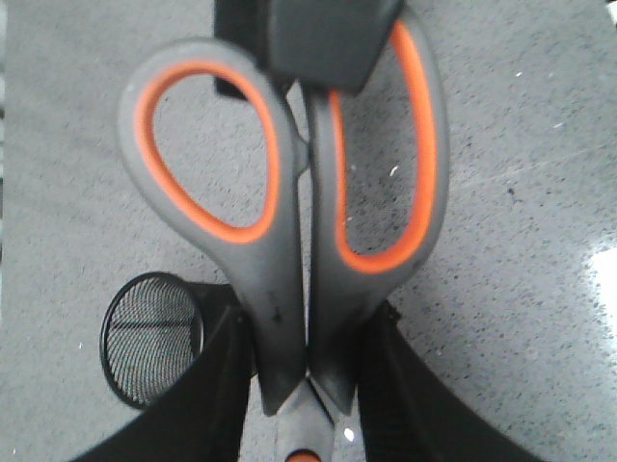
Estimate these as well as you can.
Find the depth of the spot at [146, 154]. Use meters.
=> The depth is 0.099 meters.
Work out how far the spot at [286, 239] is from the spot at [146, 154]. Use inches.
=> They're about 1.4 inches apart.
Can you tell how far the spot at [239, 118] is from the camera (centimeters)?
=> It's roughly 44.3 centimeters from the lens.
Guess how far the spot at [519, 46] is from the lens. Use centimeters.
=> The spot at [519, 46] sits about 35.0 centimeters away.
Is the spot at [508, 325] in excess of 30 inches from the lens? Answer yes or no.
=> No
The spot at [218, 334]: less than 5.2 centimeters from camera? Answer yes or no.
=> No
